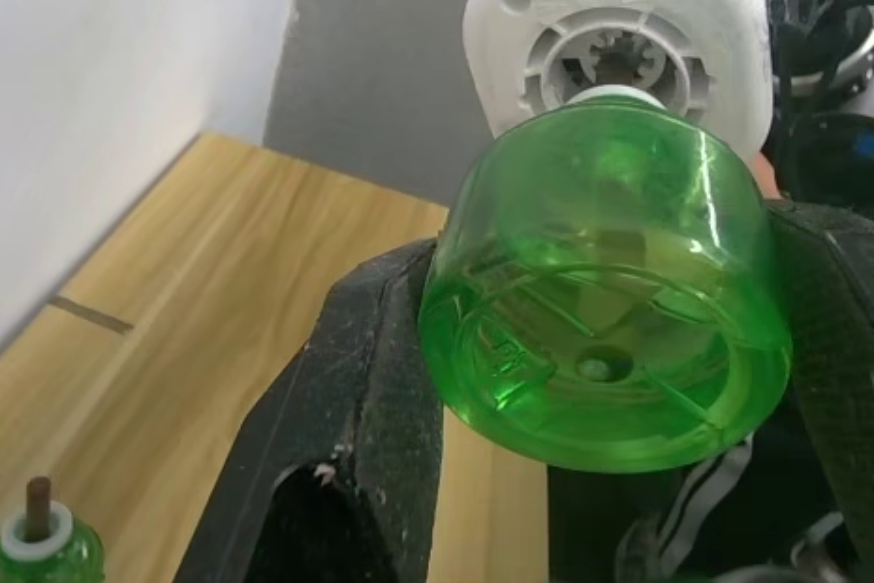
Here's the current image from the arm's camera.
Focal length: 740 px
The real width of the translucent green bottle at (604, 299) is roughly 44mm.
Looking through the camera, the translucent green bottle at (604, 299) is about 86mm away.
